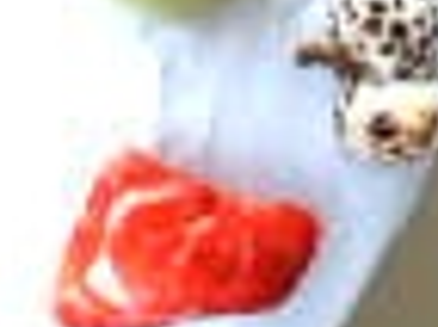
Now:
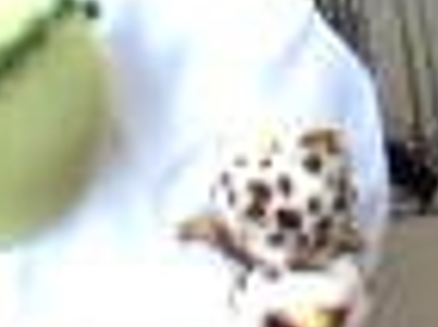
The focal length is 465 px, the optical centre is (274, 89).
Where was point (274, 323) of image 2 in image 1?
[379, 127]
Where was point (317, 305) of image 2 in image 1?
[418, 108]
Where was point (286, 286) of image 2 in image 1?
[391, 94]
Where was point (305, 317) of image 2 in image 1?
[407, 118]
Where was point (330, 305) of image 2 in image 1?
[428, 109]
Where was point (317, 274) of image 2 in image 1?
[417, 85]
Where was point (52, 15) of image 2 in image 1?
out of view
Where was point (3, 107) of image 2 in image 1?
out of view
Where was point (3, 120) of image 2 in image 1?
out of view
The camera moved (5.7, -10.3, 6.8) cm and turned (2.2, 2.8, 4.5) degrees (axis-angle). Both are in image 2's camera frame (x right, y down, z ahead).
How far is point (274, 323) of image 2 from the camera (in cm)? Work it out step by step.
Match in image 1: (379, 127)
Lens distortion: too large to triangulate
Estimated depth ≈ 25.1 cm
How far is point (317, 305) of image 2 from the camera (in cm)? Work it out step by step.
Match in image 1: (418, 108)
Lens distortion: too large to triangulate
Estimated depth ≈ 24.6 cm
